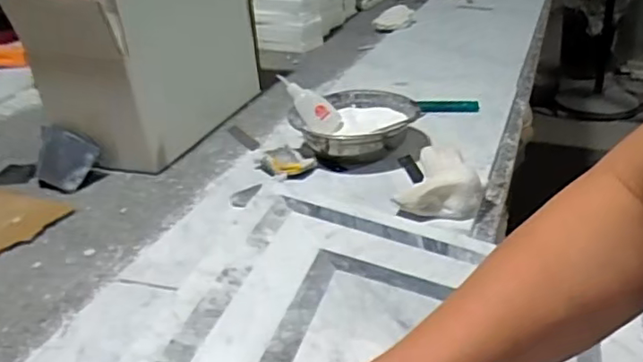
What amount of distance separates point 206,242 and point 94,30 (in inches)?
11.43

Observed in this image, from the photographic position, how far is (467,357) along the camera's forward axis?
273 mm

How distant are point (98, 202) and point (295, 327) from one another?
409 mm

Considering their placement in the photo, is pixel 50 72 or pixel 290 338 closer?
pixel 290 338

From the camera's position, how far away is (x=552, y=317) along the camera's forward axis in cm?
28.2

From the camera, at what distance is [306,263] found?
1.625 ft

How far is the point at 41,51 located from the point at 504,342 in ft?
2.202

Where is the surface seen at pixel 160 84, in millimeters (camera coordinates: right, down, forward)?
(-255, -153, 990)

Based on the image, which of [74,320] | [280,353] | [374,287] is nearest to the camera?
[280,353]

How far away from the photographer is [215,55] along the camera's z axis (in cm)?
100.6

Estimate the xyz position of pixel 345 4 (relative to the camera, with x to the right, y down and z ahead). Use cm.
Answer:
(6.4, -46.0, 157.5)

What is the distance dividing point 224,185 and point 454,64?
0.563 metres

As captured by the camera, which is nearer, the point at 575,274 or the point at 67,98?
the point at 575,274

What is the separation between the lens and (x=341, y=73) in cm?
114.1

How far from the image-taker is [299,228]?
0.536 meters

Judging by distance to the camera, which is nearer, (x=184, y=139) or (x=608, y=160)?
(x=608, y=160)

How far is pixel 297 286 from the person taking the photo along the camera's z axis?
0.468 m

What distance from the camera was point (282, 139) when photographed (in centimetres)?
88.1

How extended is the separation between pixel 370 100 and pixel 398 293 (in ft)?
1.397

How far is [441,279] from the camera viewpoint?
49.8cm

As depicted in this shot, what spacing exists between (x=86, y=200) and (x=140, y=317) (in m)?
0.292

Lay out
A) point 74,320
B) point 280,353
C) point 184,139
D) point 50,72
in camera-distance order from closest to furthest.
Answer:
point 280,353 < point 74,320 < point 50,72 < point 184,139

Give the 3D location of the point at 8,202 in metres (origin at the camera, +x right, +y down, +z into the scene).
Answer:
(-0.371, 0.027, 0.754)
